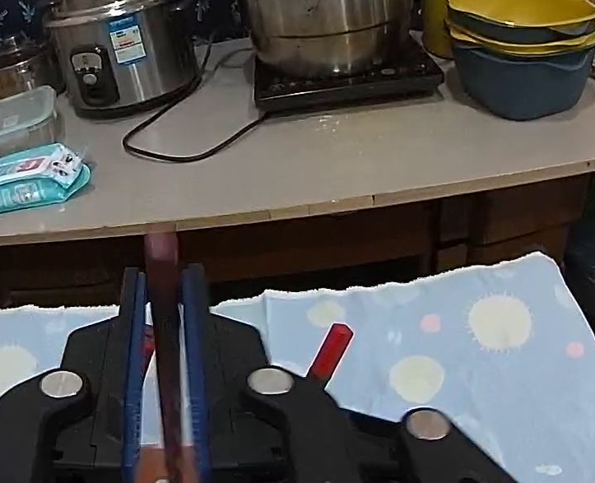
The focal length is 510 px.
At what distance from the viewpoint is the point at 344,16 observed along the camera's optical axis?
25.79 inches

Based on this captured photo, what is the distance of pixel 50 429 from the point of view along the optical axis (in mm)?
67

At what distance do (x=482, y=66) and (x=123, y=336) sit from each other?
2.123ft

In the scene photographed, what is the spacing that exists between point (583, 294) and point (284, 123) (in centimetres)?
70.3

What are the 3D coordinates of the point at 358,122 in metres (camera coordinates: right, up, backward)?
(0.088, 0.162, -0.697)

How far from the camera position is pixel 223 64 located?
962 millimetres

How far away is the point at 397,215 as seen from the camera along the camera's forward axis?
0.72 metres

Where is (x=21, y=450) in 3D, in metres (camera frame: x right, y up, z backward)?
(-0.036, -0.031, -0.060)

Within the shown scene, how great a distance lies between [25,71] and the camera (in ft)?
2.90

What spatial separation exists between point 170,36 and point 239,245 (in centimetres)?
38.0

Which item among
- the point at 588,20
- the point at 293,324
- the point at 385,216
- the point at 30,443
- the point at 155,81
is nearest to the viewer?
the point at 30,443

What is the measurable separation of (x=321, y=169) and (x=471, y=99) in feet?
0.92

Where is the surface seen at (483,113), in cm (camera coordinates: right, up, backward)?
(26.9, 16.5, -67.3)

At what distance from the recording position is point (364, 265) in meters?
0.77

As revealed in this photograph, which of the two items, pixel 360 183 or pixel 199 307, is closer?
pixel 199 307

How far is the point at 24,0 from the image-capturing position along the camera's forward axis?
0.93 m

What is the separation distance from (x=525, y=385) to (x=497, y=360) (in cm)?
3.5

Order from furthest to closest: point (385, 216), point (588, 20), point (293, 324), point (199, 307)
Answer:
point (385, 216), point (588, 20), point (293, 324), point (199, 307)

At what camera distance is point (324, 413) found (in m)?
0.08

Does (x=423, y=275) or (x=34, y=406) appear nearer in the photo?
(x=34, y=406)

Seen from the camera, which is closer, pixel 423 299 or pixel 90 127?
pixel 423 299

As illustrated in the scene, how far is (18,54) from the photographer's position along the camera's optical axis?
89.1 cm

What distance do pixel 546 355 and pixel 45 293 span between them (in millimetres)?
713
